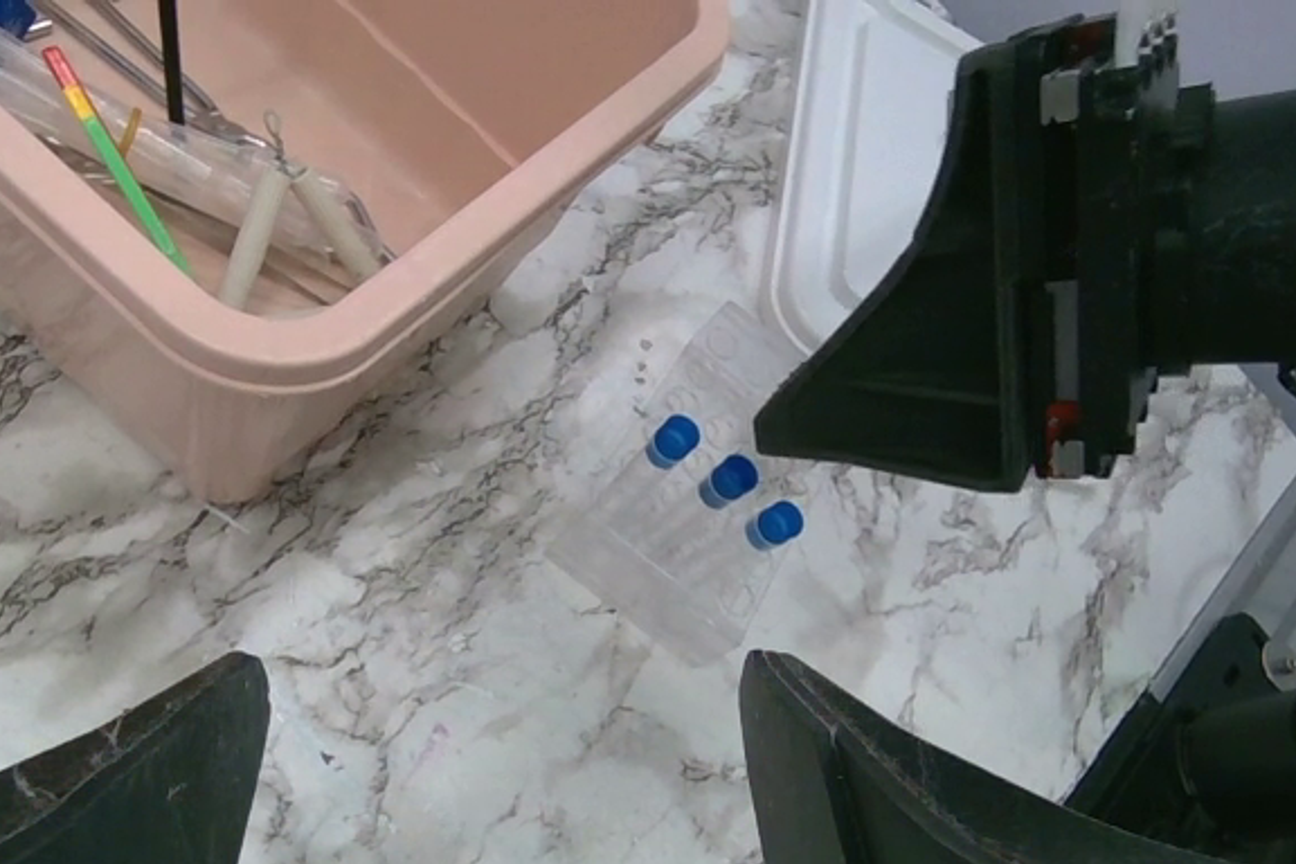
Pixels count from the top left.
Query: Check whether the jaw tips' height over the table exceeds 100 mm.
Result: yes
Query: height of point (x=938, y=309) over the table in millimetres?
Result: 174 mm
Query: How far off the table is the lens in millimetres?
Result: 327 mm
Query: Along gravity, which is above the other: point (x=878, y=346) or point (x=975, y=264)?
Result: point (x=975, y=264)
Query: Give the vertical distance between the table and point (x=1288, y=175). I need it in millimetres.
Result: 241 mm
